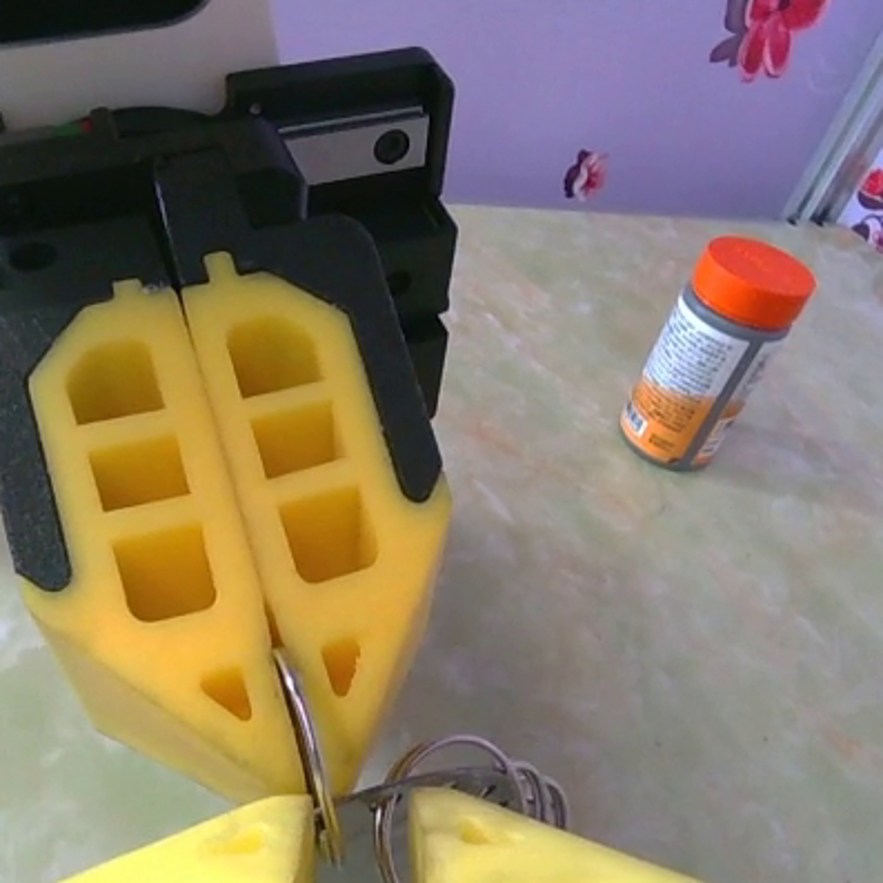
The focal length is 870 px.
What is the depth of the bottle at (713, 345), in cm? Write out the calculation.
True size ≈ 11.5 cm
Edge pixels: (647, 456), (773, 246)
Size in pixels = √((773 − 647)² + (456 − 246)²) = 245 px
Distance = focal length × true size ÷ size in pixels = 870 × 11.5 ÷ 245 = 40.8 cm
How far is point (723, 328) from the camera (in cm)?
39.4
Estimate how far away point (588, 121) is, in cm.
70.2
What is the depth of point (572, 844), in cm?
7.6
